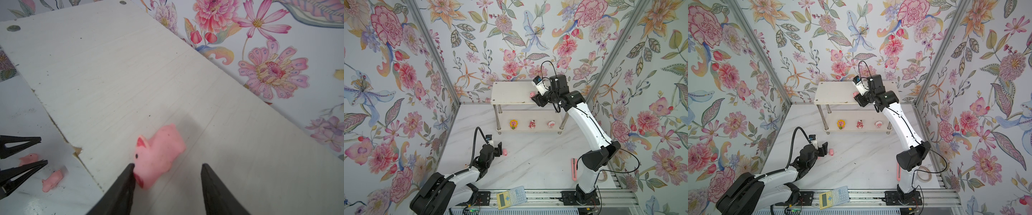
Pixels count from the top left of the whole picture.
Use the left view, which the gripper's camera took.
### the 3d offset from hand to the pig @ (158, 154) in hand frame
0.2 inches to the left; 0.8 inches up; 0.1 inches back

